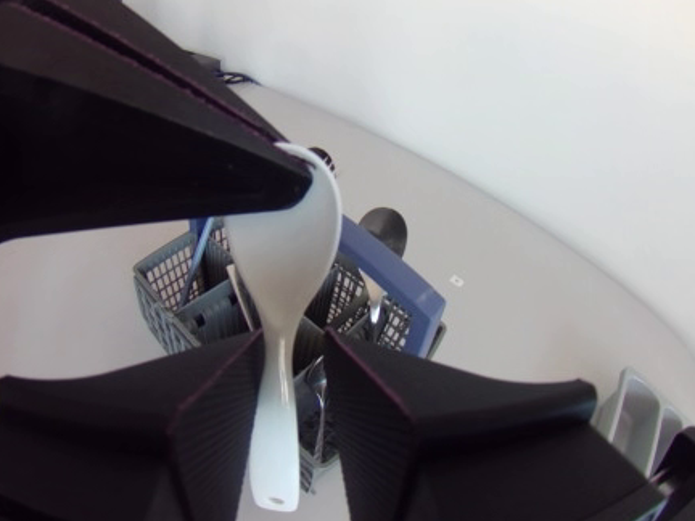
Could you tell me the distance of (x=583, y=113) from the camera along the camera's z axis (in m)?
0.493

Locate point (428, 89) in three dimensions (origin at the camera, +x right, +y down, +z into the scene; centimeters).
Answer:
(17.0, -33.6, 66.0)

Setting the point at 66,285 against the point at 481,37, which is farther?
the point at 481,37

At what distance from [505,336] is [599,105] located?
0.414 metres

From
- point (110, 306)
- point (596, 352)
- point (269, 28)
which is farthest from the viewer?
point (269, 28)

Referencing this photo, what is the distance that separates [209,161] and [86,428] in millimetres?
50

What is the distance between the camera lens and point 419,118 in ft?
2.318

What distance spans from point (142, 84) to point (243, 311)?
0.854 feet

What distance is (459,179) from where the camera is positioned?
2.294 feet

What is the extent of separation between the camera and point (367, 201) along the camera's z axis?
0.589 meters

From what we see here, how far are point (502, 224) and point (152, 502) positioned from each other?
66.1 centimetres

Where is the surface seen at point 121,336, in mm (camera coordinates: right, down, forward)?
(-243, 88, 339)

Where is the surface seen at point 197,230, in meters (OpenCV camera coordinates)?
(-0.132, -0.026, 0.302)

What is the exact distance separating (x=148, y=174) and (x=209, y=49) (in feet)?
4.003

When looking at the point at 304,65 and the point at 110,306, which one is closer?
the point at 110,306

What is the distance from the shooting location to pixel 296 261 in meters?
0.088

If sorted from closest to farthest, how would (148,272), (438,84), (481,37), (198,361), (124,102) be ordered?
(124,102) → (198,361) → (148,272) → (481,37) → (438,84)

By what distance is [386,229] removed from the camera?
0.256 m

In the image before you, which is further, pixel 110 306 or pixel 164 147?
pixel 110 306

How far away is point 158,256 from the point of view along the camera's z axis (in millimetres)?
281

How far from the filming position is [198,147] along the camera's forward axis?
57 millimetres

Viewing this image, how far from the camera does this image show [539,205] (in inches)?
24.78

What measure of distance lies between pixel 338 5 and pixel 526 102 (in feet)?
1.480
